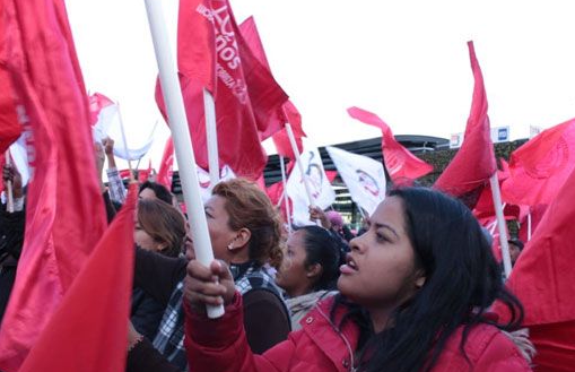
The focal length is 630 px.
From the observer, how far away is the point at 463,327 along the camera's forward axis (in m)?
1.56

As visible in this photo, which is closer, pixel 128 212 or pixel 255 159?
pixel 128 212

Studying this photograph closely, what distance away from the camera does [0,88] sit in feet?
7.19

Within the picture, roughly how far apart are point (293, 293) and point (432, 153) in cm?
1671

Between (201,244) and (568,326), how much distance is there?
122cm

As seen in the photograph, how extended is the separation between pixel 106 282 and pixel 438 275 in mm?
828

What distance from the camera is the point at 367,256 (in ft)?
5.49

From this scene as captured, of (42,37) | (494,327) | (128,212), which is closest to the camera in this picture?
(128,212)

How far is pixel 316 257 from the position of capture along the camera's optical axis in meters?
3.52

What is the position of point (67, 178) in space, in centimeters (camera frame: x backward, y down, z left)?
(-172, -2, 60)

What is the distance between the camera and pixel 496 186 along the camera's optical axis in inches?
144

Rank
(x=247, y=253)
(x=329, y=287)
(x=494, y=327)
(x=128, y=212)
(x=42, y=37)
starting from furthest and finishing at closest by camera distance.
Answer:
(x=329, y=287)
(x=247, y=253)
(x=42, y=37)
(x=494, y=327)
(x=128, y=212)

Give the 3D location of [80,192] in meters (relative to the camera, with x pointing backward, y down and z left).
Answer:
(-1.72, 0.02, 0.56)

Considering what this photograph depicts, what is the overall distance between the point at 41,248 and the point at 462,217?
1.12 meters

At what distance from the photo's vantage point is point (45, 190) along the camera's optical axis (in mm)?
1681

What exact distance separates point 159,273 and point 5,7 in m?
1.07

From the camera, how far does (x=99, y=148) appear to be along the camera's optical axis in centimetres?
264

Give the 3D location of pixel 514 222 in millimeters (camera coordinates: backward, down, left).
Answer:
(-14576, 833, -5231)

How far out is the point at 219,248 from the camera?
2.24 meters

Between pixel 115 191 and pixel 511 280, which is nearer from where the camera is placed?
pixel 511 280

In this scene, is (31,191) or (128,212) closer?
(128,212)

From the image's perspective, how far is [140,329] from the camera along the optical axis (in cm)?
245

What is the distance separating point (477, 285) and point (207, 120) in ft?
6.11
